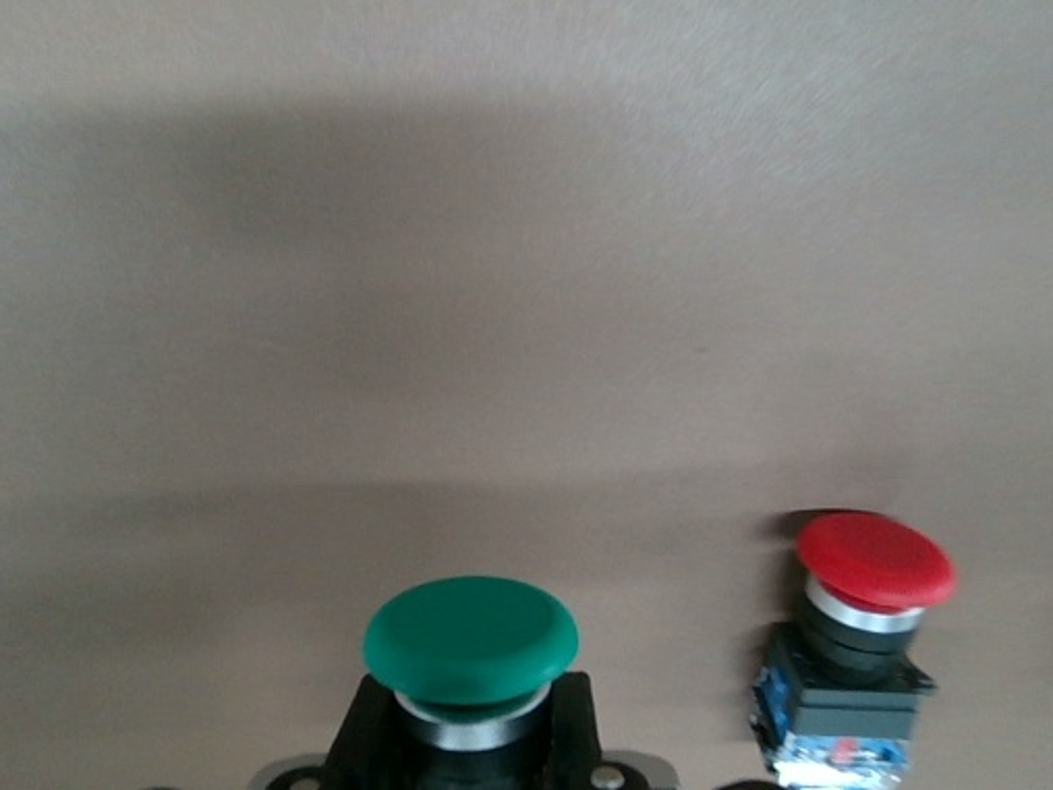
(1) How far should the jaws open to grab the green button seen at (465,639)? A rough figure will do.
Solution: 4 cm
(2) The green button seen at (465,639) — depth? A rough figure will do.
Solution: 14 cm
